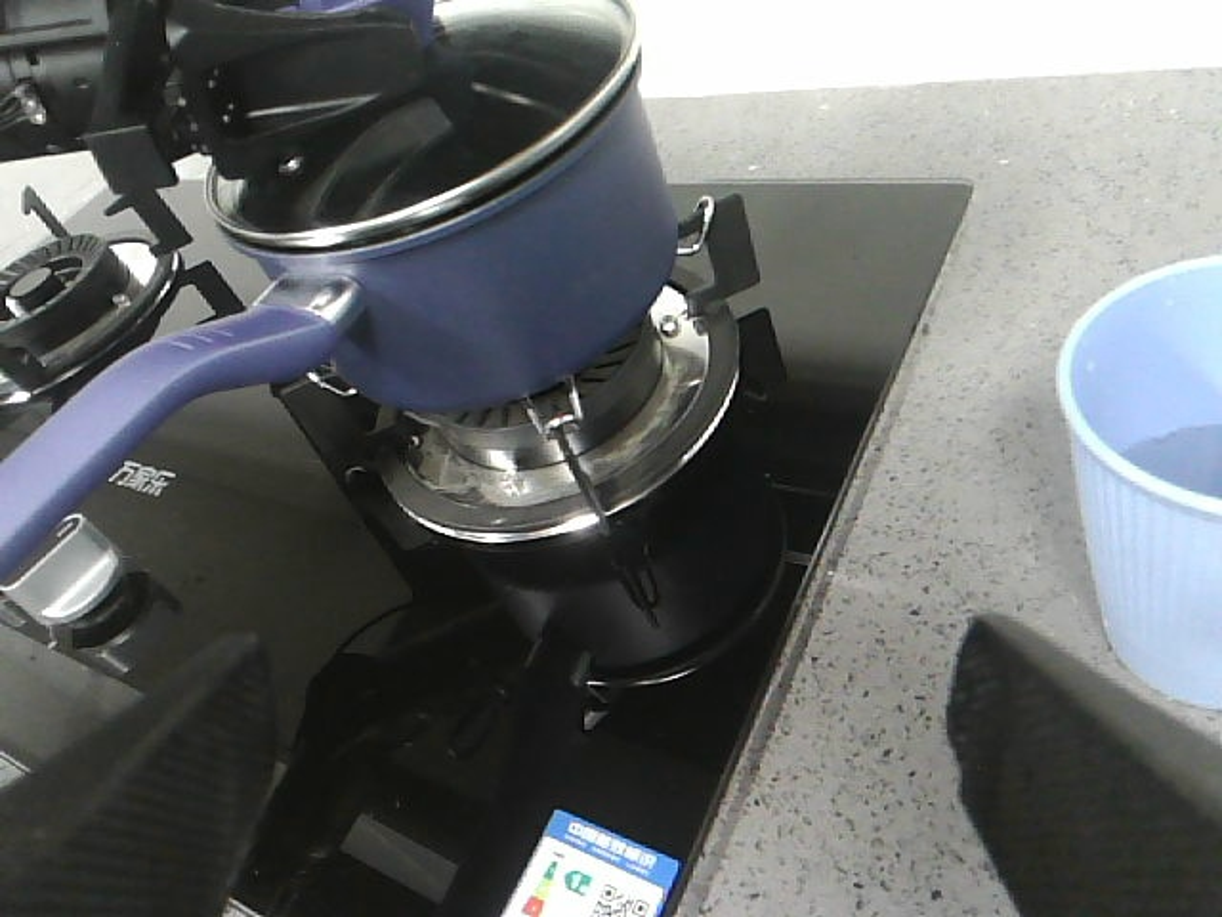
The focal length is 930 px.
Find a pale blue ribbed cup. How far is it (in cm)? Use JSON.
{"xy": [1138, 371], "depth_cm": 25.7}
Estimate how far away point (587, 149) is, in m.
0.304
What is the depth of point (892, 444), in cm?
37.0
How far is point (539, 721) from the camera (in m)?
0.331
